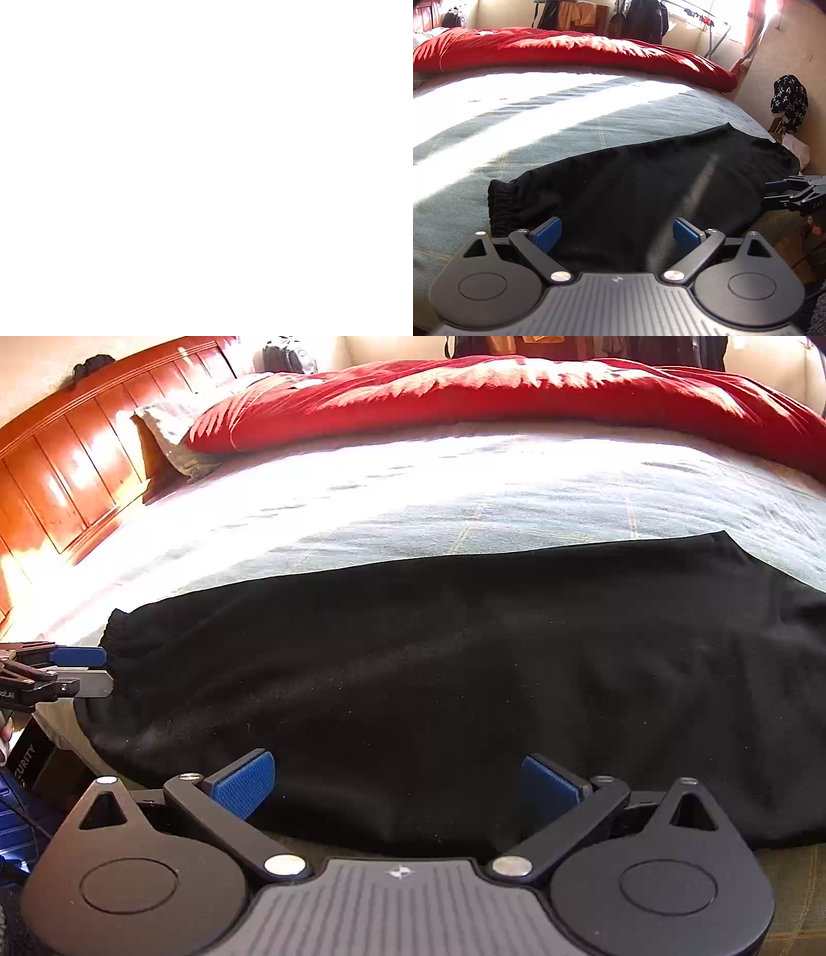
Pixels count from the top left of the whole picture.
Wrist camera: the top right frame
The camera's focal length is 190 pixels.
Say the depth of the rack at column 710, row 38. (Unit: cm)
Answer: 195.7 cm.
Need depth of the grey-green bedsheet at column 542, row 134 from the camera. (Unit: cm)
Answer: 31.0 cm.
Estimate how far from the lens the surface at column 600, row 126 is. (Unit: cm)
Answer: 36.8 cm.
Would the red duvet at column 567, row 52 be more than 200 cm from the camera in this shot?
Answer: No.
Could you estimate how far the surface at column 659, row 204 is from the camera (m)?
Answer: 0.253 m.
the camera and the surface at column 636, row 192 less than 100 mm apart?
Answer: No.
